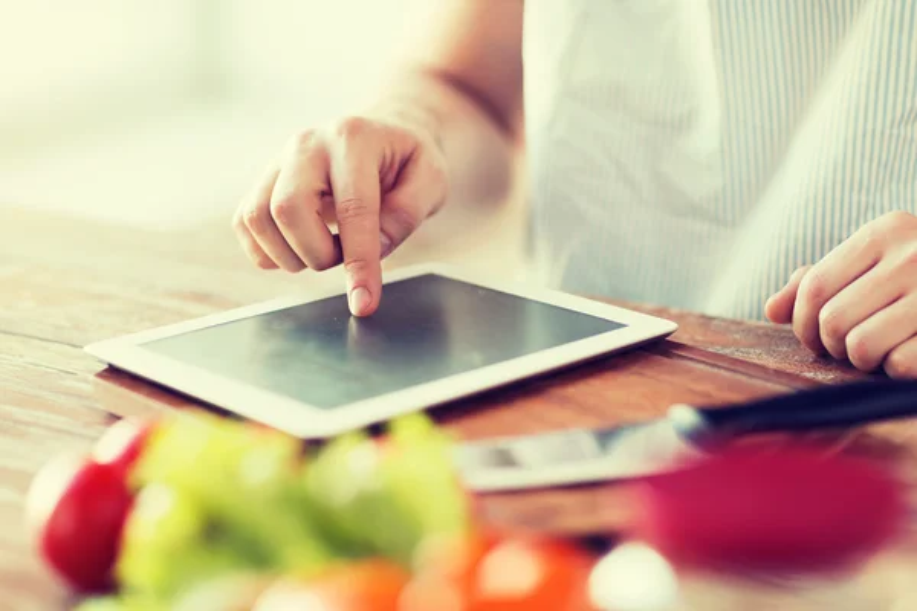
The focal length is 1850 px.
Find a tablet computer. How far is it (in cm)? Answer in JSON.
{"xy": [375, 349], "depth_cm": 91.0}
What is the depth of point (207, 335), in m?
0.935
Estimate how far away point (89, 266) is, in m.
1.162
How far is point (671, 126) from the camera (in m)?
1.288
